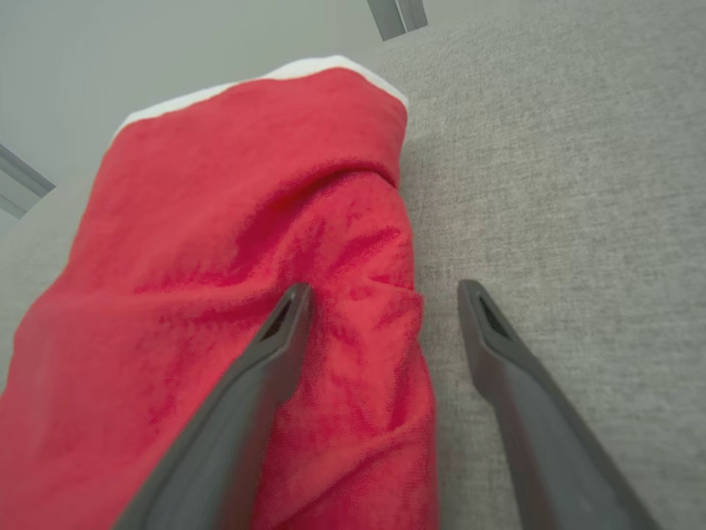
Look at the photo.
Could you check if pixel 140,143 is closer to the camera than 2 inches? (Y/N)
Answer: N.
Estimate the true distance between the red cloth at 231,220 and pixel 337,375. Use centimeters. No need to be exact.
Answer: 5 centimeters.
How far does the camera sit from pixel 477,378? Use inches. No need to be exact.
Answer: 3 inches.
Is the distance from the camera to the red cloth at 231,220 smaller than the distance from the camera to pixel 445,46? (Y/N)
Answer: Y.
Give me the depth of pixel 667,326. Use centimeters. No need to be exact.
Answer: 8 centimeters.
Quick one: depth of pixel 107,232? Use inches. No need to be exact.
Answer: 5 inches.
